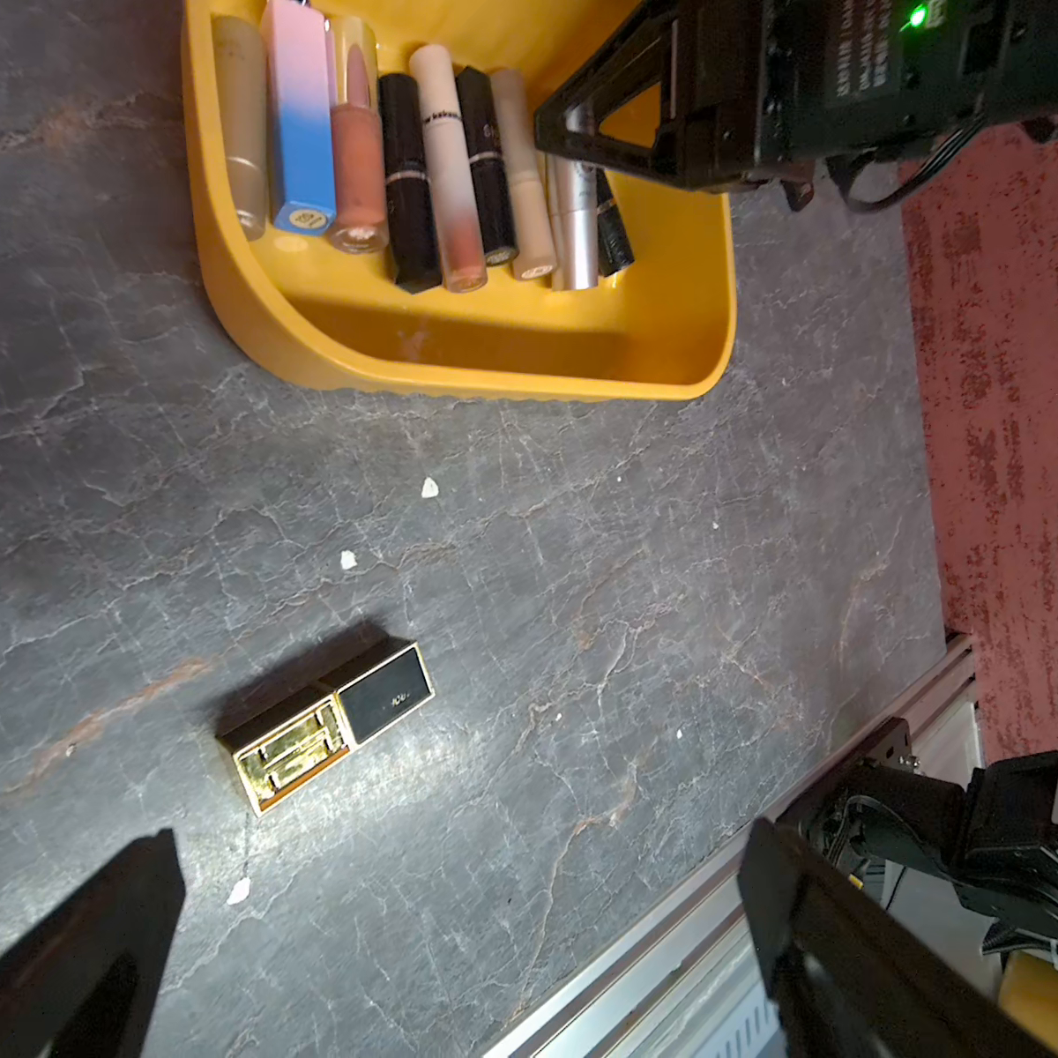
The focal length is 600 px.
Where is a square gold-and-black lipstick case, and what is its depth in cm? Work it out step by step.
Position in the image: (294, 740)
Edge pixels: (238, 777), (425, 668)
Apparent span = √((425 - 238)² + (777 - 668)²) = 216 px
Physical span ≈ 7.3 cm
Distance = focal length · physical span / apparent span = 600 · 7.3 / 216 = 20.3 cm
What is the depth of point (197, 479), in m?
0.209
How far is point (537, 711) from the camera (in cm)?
29.4
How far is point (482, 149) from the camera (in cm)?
26.2
